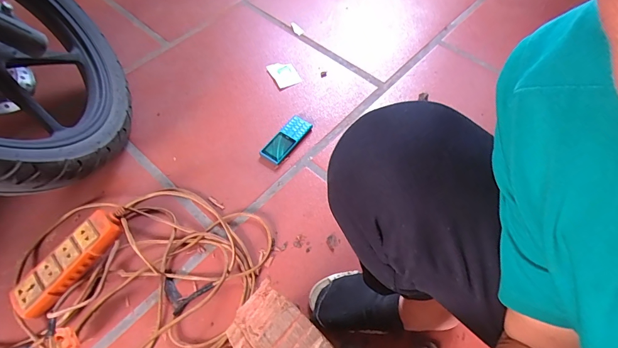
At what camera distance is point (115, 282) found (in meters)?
0.612

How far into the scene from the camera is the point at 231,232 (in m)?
0.665

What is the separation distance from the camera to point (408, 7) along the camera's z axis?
1.055 meters

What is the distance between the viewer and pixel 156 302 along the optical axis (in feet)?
1.978

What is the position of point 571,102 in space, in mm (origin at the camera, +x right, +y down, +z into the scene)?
(128, -35, 172)

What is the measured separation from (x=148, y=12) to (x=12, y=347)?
0.832 m

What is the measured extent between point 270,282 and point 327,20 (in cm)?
77.8

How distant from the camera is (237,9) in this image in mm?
1010

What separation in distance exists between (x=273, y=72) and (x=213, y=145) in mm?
249

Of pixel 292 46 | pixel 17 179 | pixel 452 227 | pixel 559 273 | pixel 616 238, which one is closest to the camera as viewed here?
pixel 616 238

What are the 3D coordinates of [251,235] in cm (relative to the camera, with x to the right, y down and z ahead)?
(-10.7, 11.4, 66.0)

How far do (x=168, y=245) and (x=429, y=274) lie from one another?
519 millimetres

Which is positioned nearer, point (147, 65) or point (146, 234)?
point (146, 234)

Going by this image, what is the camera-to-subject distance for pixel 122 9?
3.181 ft

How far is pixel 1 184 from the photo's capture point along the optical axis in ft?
1.624

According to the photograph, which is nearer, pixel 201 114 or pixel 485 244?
pixel 485 244

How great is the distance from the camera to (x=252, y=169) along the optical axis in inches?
29.03

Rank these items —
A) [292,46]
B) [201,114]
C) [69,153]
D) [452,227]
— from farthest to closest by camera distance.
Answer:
[292,46] > [201,114] > [69,153] > [452,227]

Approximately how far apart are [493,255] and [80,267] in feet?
1.995

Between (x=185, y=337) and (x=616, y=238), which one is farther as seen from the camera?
(x=185, y=337)

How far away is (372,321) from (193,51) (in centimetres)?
75.7

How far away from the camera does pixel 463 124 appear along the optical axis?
9.74 inches

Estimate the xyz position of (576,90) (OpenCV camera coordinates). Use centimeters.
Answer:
(12.9, -4.0, 17.1)
